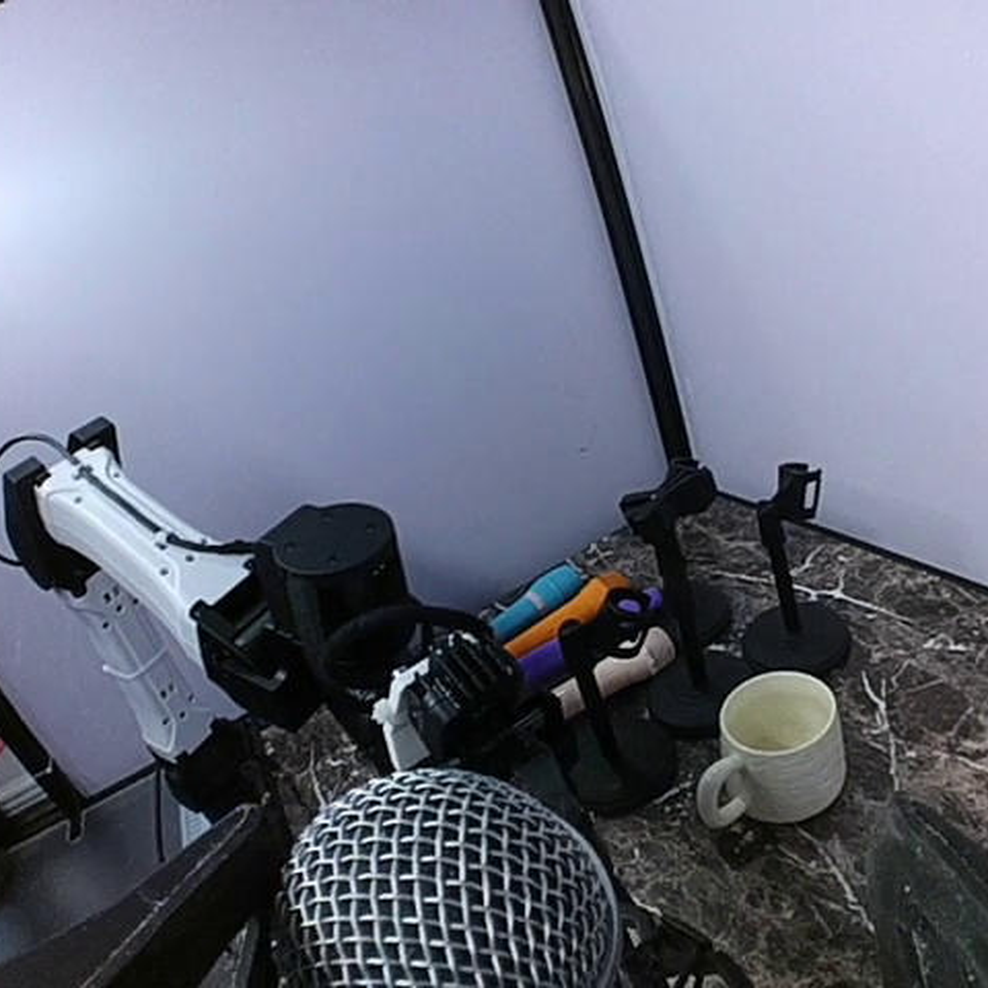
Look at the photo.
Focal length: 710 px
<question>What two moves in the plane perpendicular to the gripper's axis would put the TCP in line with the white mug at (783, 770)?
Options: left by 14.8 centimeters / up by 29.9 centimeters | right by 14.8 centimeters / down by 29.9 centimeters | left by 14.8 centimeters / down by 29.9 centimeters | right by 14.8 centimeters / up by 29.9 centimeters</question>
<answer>right by 14.8 centimeters / down by 29.9 centimeters</answer>
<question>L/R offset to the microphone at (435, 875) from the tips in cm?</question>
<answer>left by 1.9 centimeters</answer>
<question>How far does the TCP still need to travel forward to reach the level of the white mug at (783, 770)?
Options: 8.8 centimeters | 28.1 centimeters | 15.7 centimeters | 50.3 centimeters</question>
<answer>28.1 centimeters</answer>
